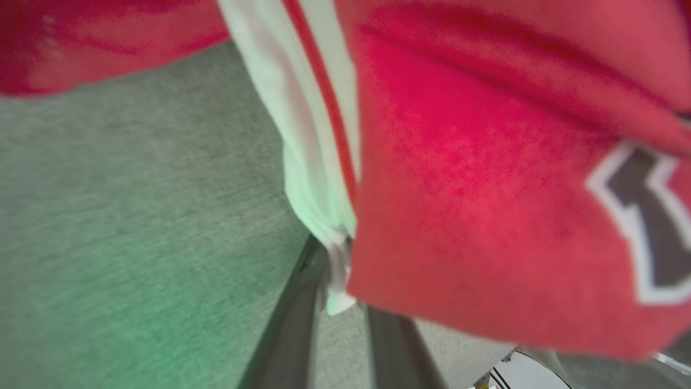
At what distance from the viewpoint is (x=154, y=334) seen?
7.2 cm

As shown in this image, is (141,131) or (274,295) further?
(274,295)

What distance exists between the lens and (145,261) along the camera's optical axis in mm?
68

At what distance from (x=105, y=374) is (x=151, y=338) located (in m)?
0.02

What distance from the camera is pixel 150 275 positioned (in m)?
0.07

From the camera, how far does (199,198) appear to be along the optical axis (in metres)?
0.07

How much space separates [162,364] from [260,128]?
75 millimetres

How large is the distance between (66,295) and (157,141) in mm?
45

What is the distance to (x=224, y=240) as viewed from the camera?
0.07 metres

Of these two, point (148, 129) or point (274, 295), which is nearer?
point (148, 129)

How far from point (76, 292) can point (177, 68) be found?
6.1 cm

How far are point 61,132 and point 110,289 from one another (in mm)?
40

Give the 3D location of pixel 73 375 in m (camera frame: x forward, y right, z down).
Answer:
(0.066, -0.074, 0.052)

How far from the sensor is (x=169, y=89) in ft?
0.21

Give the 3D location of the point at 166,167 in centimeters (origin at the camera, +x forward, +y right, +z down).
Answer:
(6.6, -4.5, -0.5)

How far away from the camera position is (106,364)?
69mm

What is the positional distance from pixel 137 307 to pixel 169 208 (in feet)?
0.10

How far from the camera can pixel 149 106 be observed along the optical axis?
62 millimetres

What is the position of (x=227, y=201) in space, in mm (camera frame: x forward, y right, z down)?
(73, -33, 4)

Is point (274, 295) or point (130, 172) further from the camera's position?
point (274, 295)

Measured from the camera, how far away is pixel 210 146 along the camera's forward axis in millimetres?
69
